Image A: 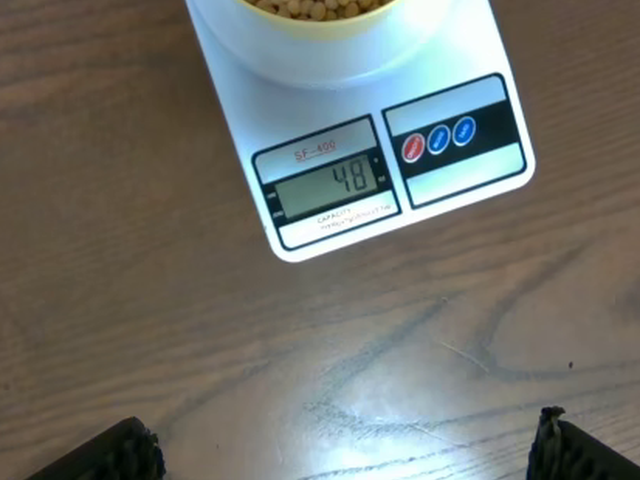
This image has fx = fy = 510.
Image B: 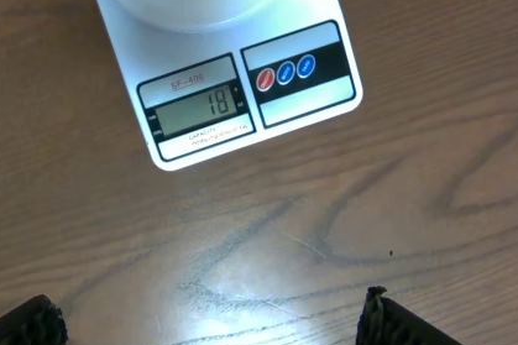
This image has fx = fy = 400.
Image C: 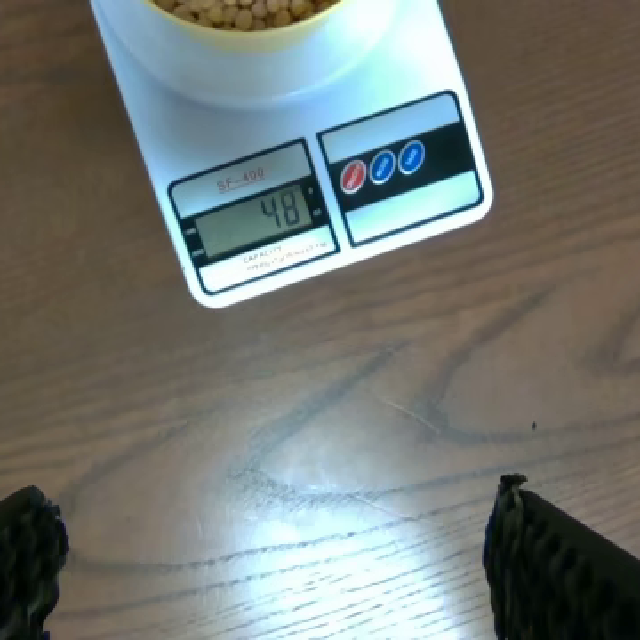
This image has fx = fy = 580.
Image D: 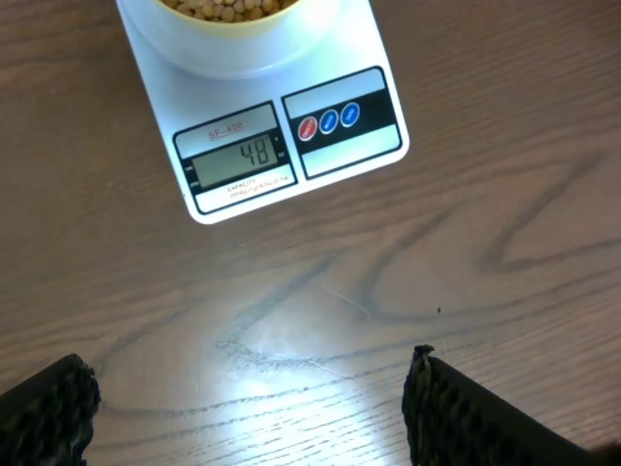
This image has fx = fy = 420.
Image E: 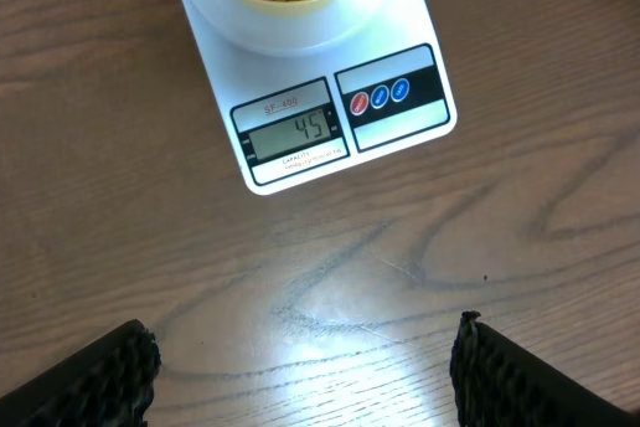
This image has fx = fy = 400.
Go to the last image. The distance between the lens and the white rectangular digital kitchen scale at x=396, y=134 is 10.7 inches.
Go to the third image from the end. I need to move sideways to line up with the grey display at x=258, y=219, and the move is 0.3 inches left.
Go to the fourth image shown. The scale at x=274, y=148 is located 7.7 inches from the end effector's fingertips.
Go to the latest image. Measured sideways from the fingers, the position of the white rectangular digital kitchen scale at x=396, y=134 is 2.4 inches right.
